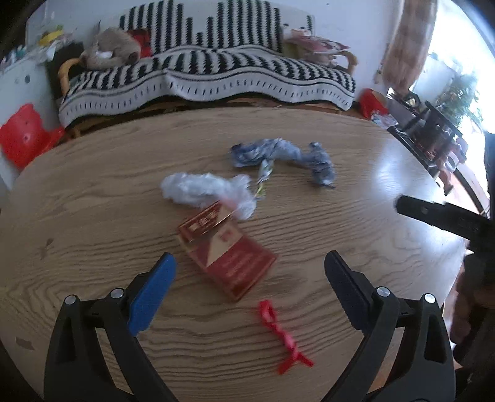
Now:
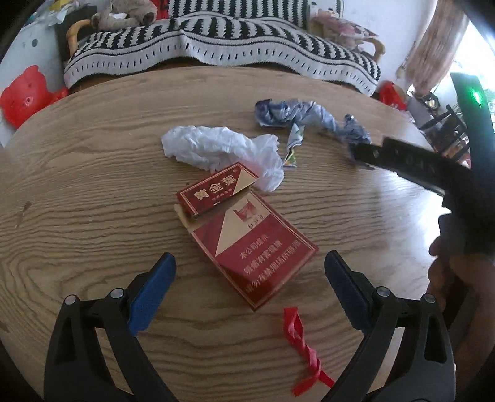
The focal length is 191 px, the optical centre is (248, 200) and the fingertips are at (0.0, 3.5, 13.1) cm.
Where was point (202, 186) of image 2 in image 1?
[194, 221]
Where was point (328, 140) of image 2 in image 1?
[294, 168]
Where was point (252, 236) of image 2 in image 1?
[231, 252]
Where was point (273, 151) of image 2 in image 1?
[244, 189]
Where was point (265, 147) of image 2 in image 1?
[238, 186]
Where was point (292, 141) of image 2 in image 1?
[261, 177]
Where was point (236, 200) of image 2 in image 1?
[218, 229]
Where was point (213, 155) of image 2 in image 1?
[200, 196]
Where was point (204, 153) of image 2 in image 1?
[194, 196]
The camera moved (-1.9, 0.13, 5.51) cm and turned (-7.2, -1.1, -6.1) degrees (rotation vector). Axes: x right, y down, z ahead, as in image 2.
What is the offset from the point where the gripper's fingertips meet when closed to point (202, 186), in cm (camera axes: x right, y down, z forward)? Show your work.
Same point in image 1: (194, 221)
Lens distortion: small
Without the rotation = (194, 221) rotated by (7.2, 1.1, 6.1) degrees = (198, 191)
Parallax in y = 191 - 186 = 5 px, too small to triangulate
Depth by eye ~ 13.2 cm
Right of the camera = (x - centre x) * depth / focal length = (202 - 248) * 13.2 / 191 = -3.2 cm
Down from the camera = (y - centre y) * depth / focal length = (186 - 200) * 13.2 / 191 = -1.0 cm
Offset = (right, down, depth) - fingertips = (-3.2, -1.0, 13.2) - (0.0, 3.5, 13.1) = (-3.2, -4.5, 0.1) cm
Would closing now pinch that exact spot? no
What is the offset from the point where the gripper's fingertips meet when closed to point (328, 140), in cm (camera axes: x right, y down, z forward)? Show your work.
Same point in image 1: (294, 168)
Lens distortion: too large to triangulate
Depth by eye ~ 22.5 cm
Right of the camera ~ 10.4 cm
Down from the camera ~ -7.8 cm
Offset = (right, down, depth) - fingertips = (10.4, -7.8, 22.5) - (0.0, 3.5, 13.1) = (10.4, -11.3, 9.4) cm
Would closing now pinch that exact spot? no
